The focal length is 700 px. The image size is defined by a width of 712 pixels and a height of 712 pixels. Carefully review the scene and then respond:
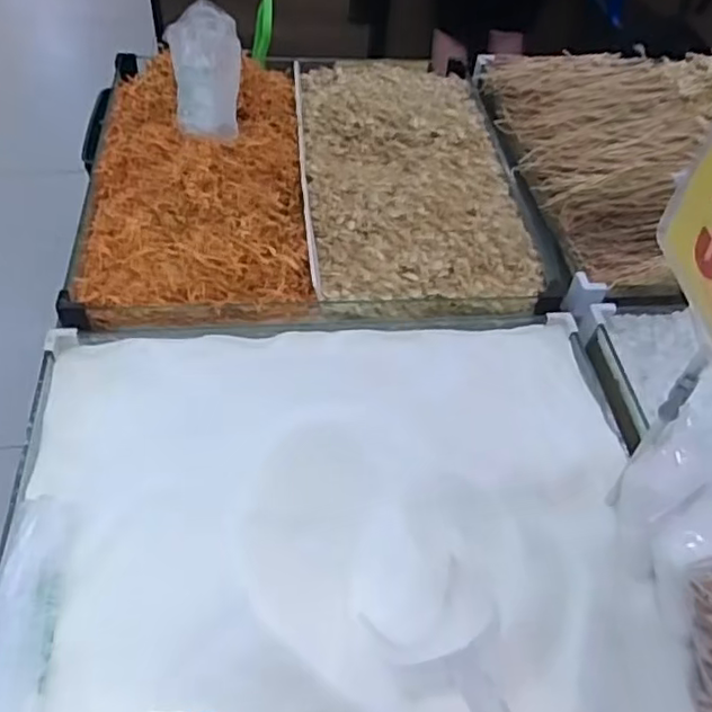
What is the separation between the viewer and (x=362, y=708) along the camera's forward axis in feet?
2.080

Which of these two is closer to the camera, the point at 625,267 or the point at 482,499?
the point at 482,499

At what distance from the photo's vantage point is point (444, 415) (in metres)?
0.845

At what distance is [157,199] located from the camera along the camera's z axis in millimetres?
1091

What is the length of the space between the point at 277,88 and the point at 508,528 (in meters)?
0.991

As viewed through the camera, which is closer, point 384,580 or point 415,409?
point 384,580

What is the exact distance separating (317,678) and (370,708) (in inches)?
2.16

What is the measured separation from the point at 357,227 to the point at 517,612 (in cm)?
66.6

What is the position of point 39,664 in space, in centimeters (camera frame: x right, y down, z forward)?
(-31.0, 30.2, 68.2)

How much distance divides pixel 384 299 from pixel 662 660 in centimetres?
61.2

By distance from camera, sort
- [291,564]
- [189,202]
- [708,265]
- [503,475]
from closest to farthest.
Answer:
[708,265] → [291,564] → [503,475] → [189,202]

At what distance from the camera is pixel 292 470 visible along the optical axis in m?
0.755

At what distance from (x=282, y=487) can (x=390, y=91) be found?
95.3 centimetres

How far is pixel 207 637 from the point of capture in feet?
2.170

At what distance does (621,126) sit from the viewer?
1.278m

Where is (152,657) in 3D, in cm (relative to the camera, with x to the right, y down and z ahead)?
(-19.5, 28.9, 66.8)

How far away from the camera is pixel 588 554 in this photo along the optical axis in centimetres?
76.3

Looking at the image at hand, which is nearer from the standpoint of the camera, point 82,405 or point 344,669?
point 344,669

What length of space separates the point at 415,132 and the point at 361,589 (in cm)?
89.8

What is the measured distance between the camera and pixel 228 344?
102.1 centimetres

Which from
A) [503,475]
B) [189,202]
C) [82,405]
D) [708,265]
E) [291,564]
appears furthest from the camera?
[189,202]

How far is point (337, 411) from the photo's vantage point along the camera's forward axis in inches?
33.17

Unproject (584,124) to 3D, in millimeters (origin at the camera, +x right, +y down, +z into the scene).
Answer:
(428, -434, 1304)
